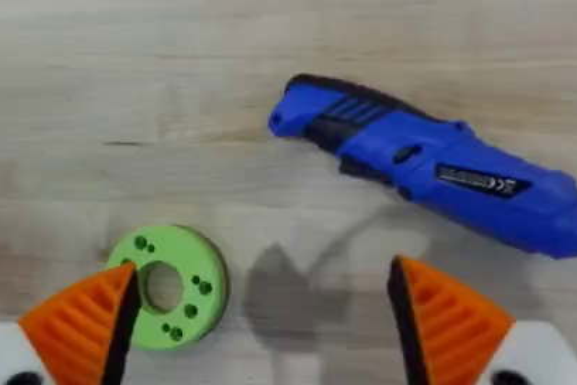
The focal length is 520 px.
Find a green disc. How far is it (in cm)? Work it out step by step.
Position in the image: (170, 245)
Edges: (154, 227), (191, 343)
Apparent size = √((191 − 154)² + (343 − 227)²) = 122 px
True size ≈ 8.5 cm
Depth = focal length × true size / apparent size = 520 × 8.5 / 122 = 36.2 cm
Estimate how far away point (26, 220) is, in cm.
41.3
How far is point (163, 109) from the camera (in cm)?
38.7
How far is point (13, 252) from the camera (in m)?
0.414
